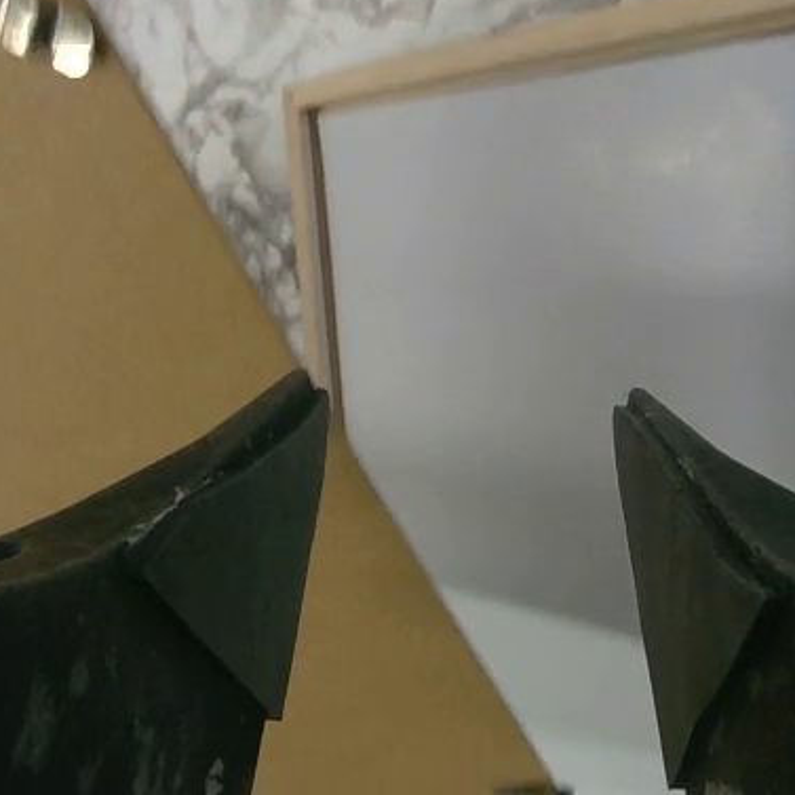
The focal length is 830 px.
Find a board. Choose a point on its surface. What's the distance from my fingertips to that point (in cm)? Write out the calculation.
Where the fingertips would meet: pixel (467, 403), depth ~ 14.9 cm
Board: pixel (557, 216), depth ~ 39.5 cm
Forward = object depth - fingertip depth = 39.5 - 14.9 = 24.6 cm
Right of the fingertips ~ 3.3 cm
Down from the fingertips ~ -5.7 cm
Straight-line distance = sqrt(forward**2 + right**2 + down**2) = sqrt(24.6**2 + 3.3**2 + (-5.7)**2) = 25.5 cm
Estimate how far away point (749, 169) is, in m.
0.324
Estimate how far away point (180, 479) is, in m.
0.097
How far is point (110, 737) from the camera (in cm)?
6.9
